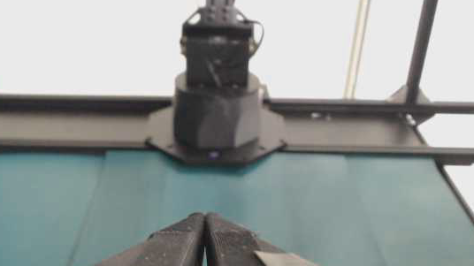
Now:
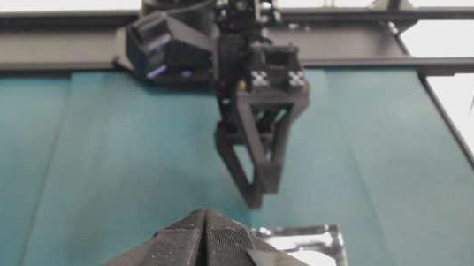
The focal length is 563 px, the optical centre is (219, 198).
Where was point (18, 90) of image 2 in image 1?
[54, 165]
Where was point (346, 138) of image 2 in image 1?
[366, 219]
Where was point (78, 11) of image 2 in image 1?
[114, 96]
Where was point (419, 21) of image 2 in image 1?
[436, 114]
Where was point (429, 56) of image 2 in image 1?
[445, 146]
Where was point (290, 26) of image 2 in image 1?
[312, 115]
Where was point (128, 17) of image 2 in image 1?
[161, 102]
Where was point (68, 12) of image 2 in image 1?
[105, 97]
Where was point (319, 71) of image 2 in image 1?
[340, 156]
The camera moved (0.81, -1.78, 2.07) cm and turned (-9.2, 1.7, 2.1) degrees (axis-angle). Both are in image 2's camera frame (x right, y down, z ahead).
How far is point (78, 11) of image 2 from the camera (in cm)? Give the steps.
Match in image 1: (114, 96)
Lens distortion: small
Corrected for the turn = (114, 96) rotated by (9.2, -1.7, -2.1) degrees = (86, 3)
Shift in x = 86 - 78 = 8 px, too small to triangulate
Estimated depth ~ 78.8 cm
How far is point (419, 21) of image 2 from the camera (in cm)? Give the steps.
Match in image 1: (436, 114)
Lens distortion: small
Corrected for the turn = (436, 114) rotated by (9.2, -1.7, -2.1) degrees = (420, 12)
Shift in y = 12 - 21 = -9 px, too small to triangulate
Estimated depth ~ 81.7 cm
